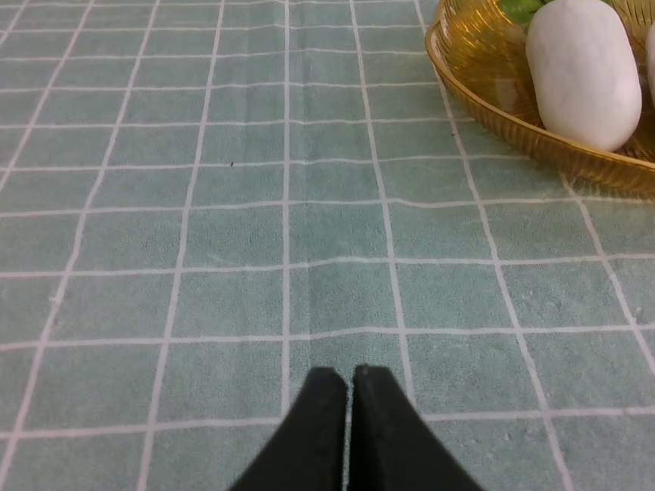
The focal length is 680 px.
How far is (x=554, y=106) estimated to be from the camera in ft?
1.153

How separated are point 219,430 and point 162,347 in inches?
1.81

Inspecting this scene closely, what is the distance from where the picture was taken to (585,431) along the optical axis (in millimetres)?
246

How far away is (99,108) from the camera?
15.74 inches

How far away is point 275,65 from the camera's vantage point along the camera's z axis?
44.1cm

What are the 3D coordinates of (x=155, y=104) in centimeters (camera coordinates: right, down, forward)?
(-10.2, -8.3, 40.5)

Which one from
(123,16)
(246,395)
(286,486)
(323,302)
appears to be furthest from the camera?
(123,16)

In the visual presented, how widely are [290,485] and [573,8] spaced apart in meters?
0.367

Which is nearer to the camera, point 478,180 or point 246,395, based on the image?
point 246,395

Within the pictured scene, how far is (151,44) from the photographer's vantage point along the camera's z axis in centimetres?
46.0

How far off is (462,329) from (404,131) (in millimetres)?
147

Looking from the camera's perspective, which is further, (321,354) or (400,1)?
(400,1)

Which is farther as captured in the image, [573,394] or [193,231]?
[193,231]

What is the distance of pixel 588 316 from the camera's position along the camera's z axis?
11.25 inches

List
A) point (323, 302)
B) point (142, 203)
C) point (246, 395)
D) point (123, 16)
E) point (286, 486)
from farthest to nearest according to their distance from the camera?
point (123, 16) > point (142, 203) > point (323, 302) > point (246, 395) > point (286, 486)

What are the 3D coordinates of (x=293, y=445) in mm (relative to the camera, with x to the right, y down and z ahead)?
(-4, 26, 88)

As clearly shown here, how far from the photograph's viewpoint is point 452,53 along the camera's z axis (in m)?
0.420

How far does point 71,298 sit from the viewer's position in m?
0.289

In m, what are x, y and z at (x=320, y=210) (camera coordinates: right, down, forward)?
(-0.004, -0.017, 0.335)

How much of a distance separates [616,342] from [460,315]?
2.46 inches

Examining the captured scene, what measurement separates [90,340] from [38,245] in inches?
2.61

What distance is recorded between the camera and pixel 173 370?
0.862 feet

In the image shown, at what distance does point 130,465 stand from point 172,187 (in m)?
0.155
